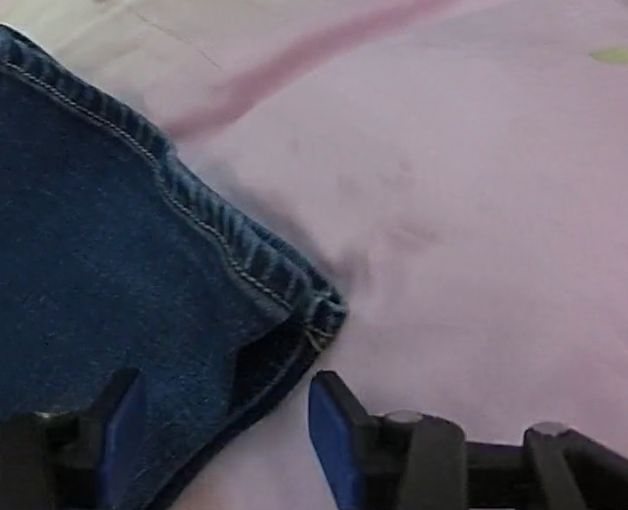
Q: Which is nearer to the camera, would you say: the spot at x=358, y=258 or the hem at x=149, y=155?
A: spot at x=358, y=258
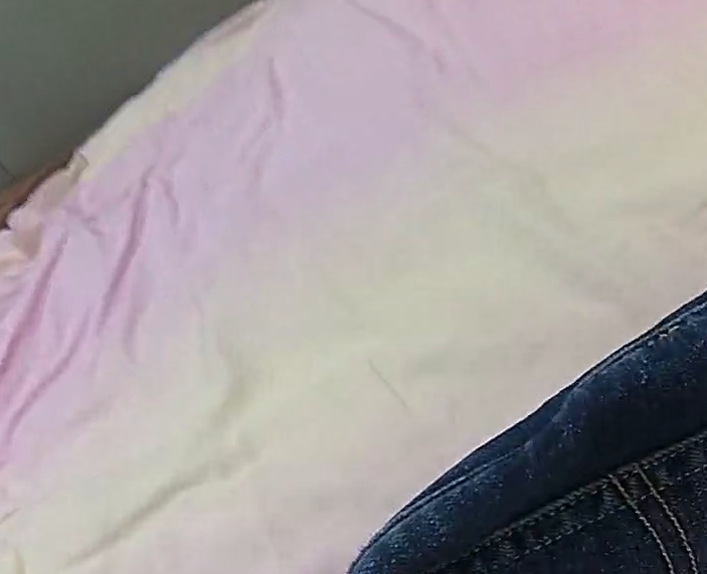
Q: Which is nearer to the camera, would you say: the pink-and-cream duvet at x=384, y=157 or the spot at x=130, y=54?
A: pink-and-cream duvet at x=384, y=157
